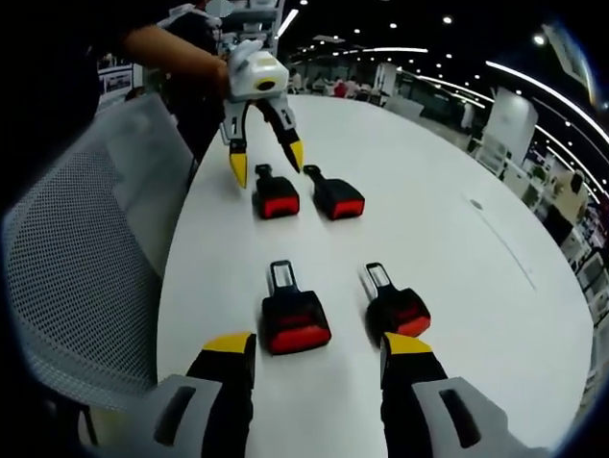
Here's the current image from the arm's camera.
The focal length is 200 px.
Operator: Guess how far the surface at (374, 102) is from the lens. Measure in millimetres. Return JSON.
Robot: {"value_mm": 4777}
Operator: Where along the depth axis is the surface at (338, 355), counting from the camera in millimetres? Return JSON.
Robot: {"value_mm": 145}
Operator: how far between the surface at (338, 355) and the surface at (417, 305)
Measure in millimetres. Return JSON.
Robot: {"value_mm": 82}
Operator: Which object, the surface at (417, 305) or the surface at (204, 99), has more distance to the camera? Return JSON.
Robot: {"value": "surface at (204, 99)"}
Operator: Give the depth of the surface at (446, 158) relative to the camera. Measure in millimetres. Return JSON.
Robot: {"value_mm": 613}
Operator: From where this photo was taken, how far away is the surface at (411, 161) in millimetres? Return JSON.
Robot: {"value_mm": 496}
